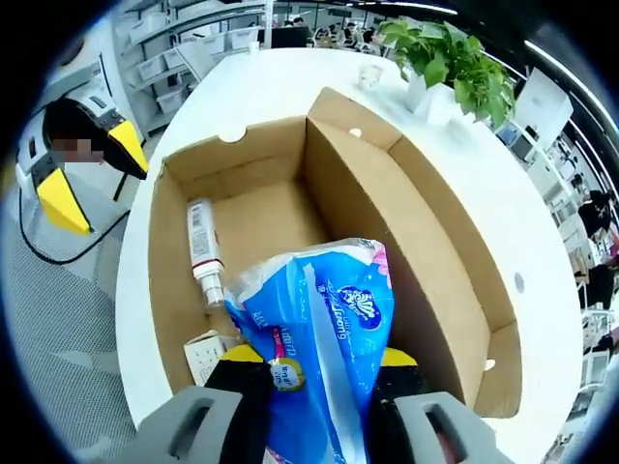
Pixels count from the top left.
Tell me the distance from the camera to the point at x=411, y=331. Give it in cm. Answer: 12.2
How far does the camera sit from the point at x=351, y=385 (cm)? Answer: 6.1
How far into the scene is the point at x=306, y=213, counting from the camera (cm)? Answer: 22.6
Which of the point at x=294, y=340 and the point at x=408, y=140 is at the front, depth-wise? Answer: point at x=294, y=340
For the point at x=354, y=202 and the point at x=325, y=188, which is farther from the camera? Answer: point at x=325, y=188
Give me the direct distance from the point at x=306, y=213 to the point at x=411, y=331. Give it in cm. Answer: 16.1
